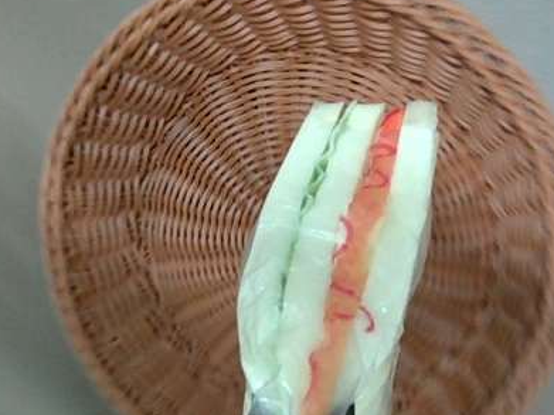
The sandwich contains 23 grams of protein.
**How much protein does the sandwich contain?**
The sandwich contains 23 grams of protein.

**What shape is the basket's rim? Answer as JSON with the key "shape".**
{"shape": "round"}

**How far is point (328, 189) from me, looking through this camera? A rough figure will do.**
163 millimeters

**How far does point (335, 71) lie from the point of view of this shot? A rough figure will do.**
309 millimeters

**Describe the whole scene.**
A sandwich in clear wrapping is seen above or in a round brown woven basket. The sandwich has pale bread with layers of green and orange-red filling. The basket is on a plain grey surface.

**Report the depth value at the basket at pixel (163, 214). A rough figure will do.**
354 millimeters

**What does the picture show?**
The picture shows a wrapped sandwich with colourful fillings against a round woven basket.

